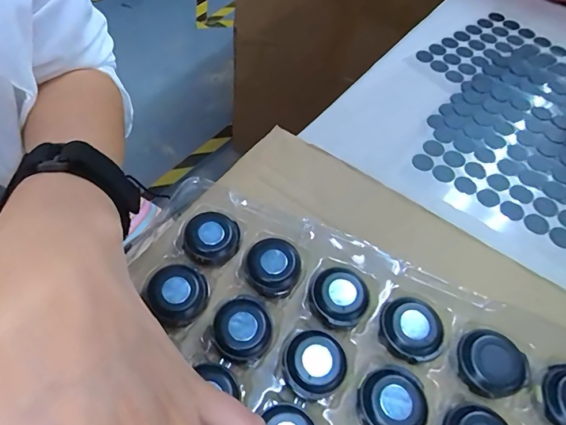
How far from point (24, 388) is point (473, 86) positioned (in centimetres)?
33.7

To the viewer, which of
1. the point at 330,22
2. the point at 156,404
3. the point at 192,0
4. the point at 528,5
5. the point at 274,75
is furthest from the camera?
the point at 192,0

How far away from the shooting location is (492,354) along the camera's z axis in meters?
0.20

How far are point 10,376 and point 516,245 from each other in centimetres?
26.3

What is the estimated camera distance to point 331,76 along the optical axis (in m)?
0.75

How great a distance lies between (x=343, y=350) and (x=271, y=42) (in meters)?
0.71

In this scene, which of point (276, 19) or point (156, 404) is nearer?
point (156, 404)

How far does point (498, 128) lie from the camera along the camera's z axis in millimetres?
301

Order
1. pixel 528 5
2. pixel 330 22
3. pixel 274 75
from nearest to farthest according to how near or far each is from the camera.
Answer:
pixel 528 5, pixel 330 22, pixel 274 75

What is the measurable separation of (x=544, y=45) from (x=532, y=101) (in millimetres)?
79

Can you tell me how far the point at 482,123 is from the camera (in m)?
0.30

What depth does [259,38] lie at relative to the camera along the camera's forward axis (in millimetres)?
791

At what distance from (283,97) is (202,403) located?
0.75m

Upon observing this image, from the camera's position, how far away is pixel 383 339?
0.20 metres

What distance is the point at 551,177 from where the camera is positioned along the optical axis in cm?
28.3

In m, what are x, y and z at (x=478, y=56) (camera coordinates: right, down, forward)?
(0.160, -0.129, 0.348)

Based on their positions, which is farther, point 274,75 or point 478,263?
point 274,75

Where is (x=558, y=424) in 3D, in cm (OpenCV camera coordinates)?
(12.0, 9.3, 19.2)

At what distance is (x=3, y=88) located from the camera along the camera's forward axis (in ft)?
0.74

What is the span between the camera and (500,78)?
0.33m

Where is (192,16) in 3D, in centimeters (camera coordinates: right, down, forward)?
(-34.2, -72.8, 144.9)

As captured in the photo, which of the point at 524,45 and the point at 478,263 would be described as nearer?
the point at 478,263

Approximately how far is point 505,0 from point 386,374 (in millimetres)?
386
